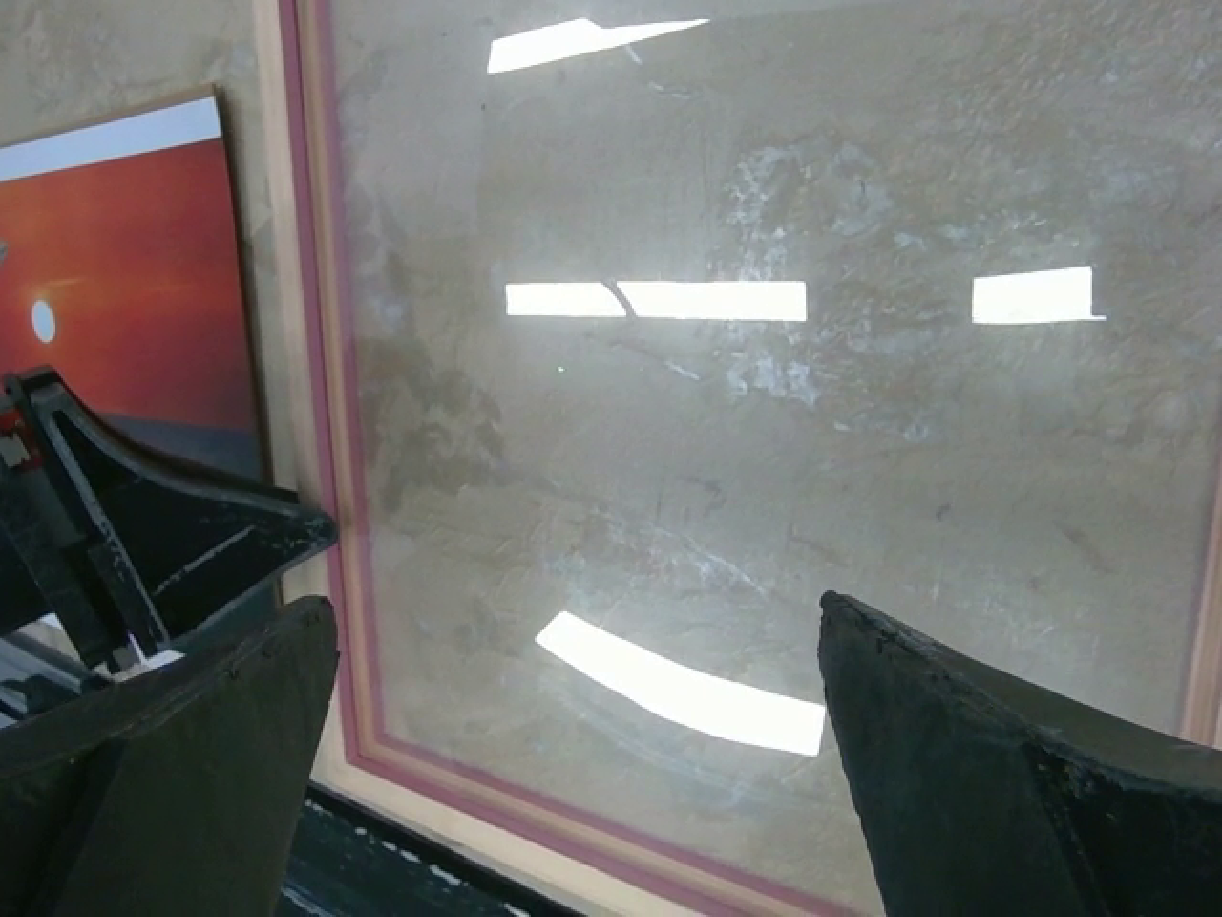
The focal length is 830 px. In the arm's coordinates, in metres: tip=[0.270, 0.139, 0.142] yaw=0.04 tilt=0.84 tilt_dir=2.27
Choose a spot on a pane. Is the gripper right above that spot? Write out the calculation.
Pane: pixel (797, 277)
Spot straight below the gripper: (812, 492)
Error right in the picture ≈ -0.006 m
Error up in the picture ≈ 0.063 m
Picture right, in the arm's axes = (cos(yaw), sin(yaw)) = (cos(0.04), sin(0.04)) = (0.999, 0.040)
Picture up, in the arm's axes = (-sin(yaw), cos(yaw)) = (-0.040, 0.999)
Move = error right · picture right + error up · picture up = -0.006 · (0.999, 0.040) + 0.063 · (-0.040, 0.999) = (-0.009, 0.063) m
New position = tip + move = (0.270, 0.139) + (-0.009, 0.063) = (0.261, 0.202) m
Length of the move = √((-0.009)² + 0.063²) = 0.064 m
Lined up (within 0.02 m)? 0.064 ≥ 0.02, so no
